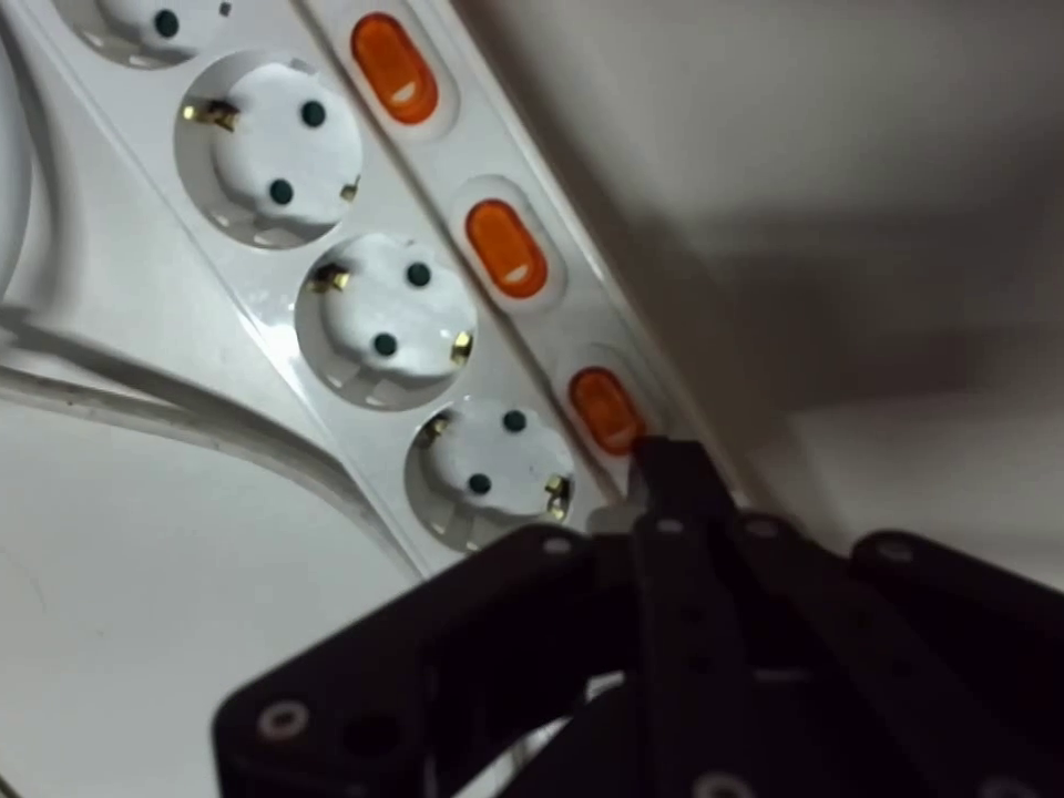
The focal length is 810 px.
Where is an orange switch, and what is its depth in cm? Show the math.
Location: (607, 409)
Edges: (584, 425), (629, 395)
Apparent span = √((629 - 584)² + (425 - 395)²) = 54 px
Physical span ≈ 1.2 cm
Distance from the camera = focal length · physical span / apparent span = 810 · 1.2 / 54 = 18.0 cm
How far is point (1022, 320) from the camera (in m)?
0.20
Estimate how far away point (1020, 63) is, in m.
0.19
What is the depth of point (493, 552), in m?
0.12
